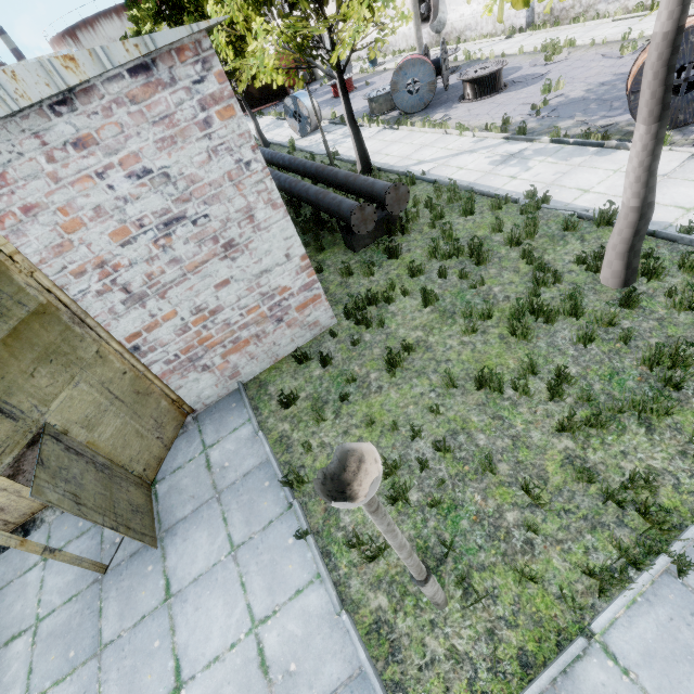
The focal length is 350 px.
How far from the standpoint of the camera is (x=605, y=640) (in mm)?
3227

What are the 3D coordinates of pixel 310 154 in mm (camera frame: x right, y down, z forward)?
(-1736, -9196, 16578)

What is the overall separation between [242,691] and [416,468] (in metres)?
3.15

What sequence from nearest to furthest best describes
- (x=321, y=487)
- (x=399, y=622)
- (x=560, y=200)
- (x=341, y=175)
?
(x=321, y=487), (x=399, y=622), (x=560, y=200), (x=341, y=175)

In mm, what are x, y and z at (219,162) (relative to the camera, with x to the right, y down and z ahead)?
(-1847, -2681, 5031)

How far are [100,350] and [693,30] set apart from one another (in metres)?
13.3

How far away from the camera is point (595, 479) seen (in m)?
4.00

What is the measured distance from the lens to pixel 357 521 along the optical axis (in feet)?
15.2

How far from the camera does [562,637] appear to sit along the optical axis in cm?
333

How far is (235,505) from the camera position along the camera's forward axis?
536 centimetres

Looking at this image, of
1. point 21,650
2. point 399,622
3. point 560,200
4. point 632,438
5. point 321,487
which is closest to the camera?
point 321,487

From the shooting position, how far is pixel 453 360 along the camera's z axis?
5.95 metres

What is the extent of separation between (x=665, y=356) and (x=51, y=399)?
8304 millimetres

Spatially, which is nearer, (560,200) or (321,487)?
(321,487)

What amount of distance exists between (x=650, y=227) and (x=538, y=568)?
253 inches

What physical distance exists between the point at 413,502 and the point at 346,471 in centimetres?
334

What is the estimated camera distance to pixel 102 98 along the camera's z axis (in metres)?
4.12

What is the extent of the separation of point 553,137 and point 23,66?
11969 millimetres

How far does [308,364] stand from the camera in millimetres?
7000

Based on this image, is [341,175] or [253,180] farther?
[341,175]

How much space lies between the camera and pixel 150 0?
27062 millimetres

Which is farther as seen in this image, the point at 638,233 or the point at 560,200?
the point at 560,200

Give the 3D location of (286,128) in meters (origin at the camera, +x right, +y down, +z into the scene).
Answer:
(-4.05, -14.69, 23.33)
